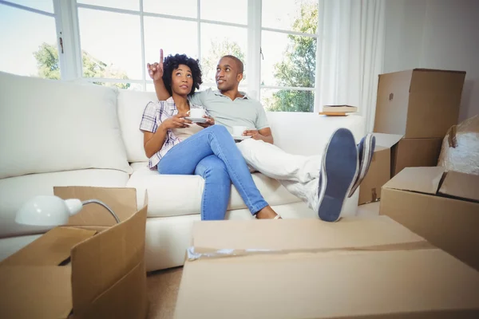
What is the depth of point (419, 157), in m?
1.841
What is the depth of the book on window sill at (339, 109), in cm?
146.2
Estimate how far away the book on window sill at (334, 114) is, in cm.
143.5
